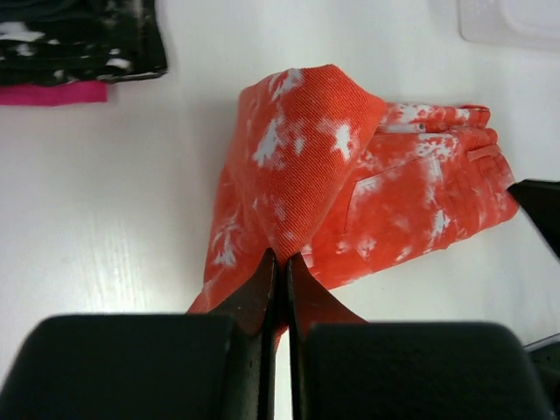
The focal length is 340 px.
**Question:** Guess how far pixel (354, 47) is from the lens.
a: 0.474 metres
b: 0.300 metres
**Answer:** a

**Question:** Straight-line distance, pixel (478, 318) to pixel (388, 290)?
a: 0.183 metres
b: 0.084 metres
c: 0.400 metres
d: 0.876 metres
**Answer:** a

**Question:** From where the camera stands, is pixel (375, 193) or pixel (163, 377) closer?
a: pixel (375, 193)
b: pixel (163, 377)
**Answer:** b

**Question:** how far away is pixel (478, 318) from the camera in this shot
a: 0.552 metres
b: 0.268 metres
**Answer:** a

